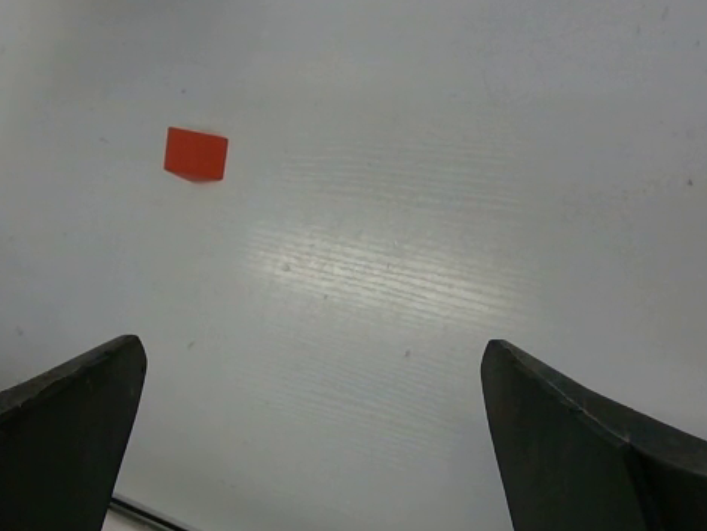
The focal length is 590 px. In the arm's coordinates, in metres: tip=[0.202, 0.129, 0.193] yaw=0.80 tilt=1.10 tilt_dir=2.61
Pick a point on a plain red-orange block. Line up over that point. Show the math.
Plain red-orange block: pixel (193, 153)
Going straight down, the gripper lands at: (472, 366)
Offset right in the image ≈ -0.171 m
Offset up in the image ≈ 0.138 m
Image right, in the arm's axes = (cos(yaw), sin(yaw)) = (cos(0.80), sin(0.80)) = (0.697, 0.717)
Image up, in the arm's axes = (-sin(yaw), cos(yaw)) = (-0.717, 0.697)
Move = offset right × image right + offset up × image up = -0.171 × (0.697, 0.717) + 0.138 × (-0.717, 0.697) = (-0.218, -0.026) m
Target = tip + move = (0.202, 0.129) + (-0.218, -0.026) = (-0.016, 0.103) m
Distance to move = √((-0.218)² + (-0.026)²) = 0.220 m
Lined up before moving (within 0.02 m)? 0.220 ≥ 0.02, so no
